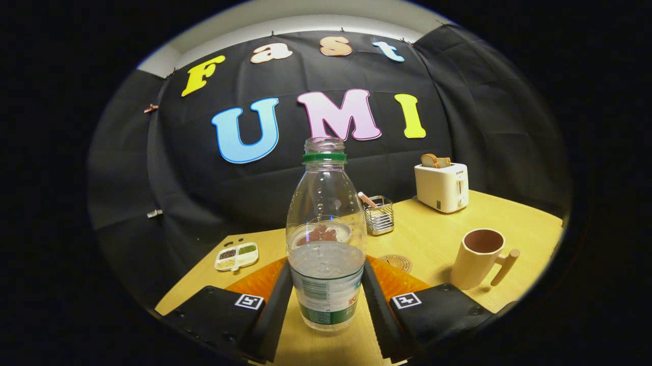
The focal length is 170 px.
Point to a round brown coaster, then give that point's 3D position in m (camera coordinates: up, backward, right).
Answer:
(396, 262), at (-0.175, -0.302, 0.138)

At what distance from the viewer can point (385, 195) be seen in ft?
2.465

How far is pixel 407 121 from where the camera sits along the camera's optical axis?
74.4 centimetres

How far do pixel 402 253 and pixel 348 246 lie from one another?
301 mm

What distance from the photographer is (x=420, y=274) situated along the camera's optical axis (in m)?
0.248

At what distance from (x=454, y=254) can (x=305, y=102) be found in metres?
0.794

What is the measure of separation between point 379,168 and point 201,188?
822 mm

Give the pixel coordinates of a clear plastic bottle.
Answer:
[326,223]

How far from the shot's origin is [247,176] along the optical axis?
24.48 inches

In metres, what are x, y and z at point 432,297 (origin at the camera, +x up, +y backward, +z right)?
(-0.066, -0.057, 0.054)

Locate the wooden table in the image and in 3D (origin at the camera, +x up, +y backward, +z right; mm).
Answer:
(438, 234), at (-136, -364, 286)

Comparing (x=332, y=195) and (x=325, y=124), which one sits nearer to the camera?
(x=332, y=195)

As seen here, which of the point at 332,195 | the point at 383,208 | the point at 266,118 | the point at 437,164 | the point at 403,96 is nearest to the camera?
the point at 332,195

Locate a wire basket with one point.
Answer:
[380,215]

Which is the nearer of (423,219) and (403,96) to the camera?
(423,219)

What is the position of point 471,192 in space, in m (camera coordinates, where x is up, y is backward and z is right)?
(-0.014, -0.547, 0.628)

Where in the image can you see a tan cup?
[476,264]

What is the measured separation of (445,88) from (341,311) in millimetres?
1372

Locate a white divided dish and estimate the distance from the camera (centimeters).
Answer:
(236, 256), 41.3 centimeters

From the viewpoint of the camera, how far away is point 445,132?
83.3 centimetres

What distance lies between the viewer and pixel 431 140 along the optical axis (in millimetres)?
802

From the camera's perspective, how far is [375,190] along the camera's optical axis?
2.411 ft

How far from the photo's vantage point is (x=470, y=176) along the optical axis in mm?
808
